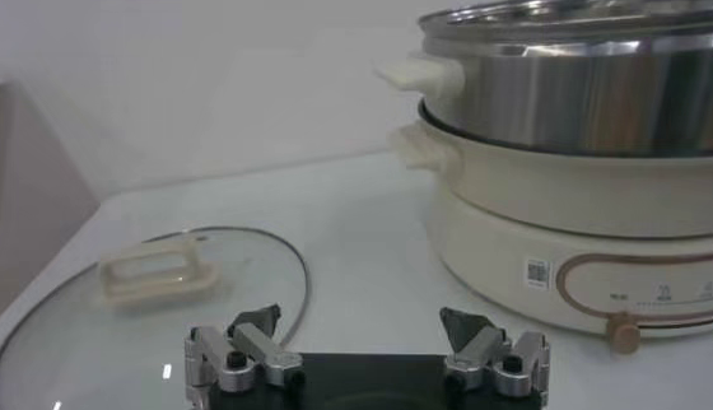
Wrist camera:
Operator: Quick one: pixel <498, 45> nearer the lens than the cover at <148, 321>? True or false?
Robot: true
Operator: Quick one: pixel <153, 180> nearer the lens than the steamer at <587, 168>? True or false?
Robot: false
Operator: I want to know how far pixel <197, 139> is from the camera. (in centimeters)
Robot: Its depth is about 66.4 centimeters.
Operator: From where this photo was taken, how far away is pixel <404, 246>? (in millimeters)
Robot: Depth: 461 millimeters.
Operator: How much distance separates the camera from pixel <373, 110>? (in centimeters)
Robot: Its depth is about 67.1 centimeters.
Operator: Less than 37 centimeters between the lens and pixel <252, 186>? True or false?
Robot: false
